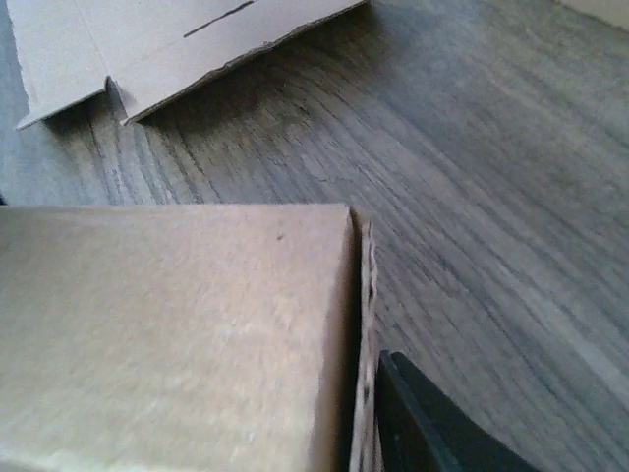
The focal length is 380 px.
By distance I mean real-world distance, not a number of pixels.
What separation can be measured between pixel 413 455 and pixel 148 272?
0.183 ft

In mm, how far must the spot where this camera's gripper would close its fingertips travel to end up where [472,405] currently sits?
65

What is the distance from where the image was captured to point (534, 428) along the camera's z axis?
12.0cm

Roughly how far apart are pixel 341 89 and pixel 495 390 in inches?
6.71

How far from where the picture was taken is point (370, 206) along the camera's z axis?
0.575 feet

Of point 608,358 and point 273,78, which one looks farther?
point 273,78

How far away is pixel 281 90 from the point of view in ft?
0.755

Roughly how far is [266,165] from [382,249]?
0.078 m

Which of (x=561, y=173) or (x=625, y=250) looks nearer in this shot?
(x=625, y=250)

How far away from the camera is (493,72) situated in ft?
0.668

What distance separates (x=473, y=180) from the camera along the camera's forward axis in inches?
6.75

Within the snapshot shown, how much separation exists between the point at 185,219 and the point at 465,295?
0.379 ft

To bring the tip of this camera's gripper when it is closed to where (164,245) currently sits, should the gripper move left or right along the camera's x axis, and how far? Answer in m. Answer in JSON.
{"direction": "left", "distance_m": 0.026}

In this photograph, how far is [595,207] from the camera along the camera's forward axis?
154mm

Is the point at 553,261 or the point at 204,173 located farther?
the point at 204,173

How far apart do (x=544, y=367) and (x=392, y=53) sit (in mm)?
185

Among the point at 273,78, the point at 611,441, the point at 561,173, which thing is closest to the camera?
the point at 611,441

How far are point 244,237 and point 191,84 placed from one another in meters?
0.157

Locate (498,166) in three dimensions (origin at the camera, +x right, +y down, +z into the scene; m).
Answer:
(0.084, -0.031, 0.173)

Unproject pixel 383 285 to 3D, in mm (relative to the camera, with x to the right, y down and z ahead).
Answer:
(29, 20, 154)

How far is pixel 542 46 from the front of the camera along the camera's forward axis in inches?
8.14

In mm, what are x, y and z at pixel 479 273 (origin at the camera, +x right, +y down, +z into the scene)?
(65, 15, 149)

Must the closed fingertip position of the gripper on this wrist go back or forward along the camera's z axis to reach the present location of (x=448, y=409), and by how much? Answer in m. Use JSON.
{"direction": "back", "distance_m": 0.032}

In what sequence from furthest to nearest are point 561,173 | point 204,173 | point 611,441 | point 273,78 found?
point 273,78
point 204,173
point 561,173
point 611,441

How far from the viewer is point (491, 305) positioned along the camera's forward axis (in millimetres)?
142

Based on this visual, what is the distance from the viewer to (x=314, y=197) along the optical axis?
0.184m

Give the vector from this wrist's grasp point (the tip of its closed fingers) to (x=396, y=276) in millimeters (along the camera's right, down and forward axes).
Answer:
(32, -18, 60)
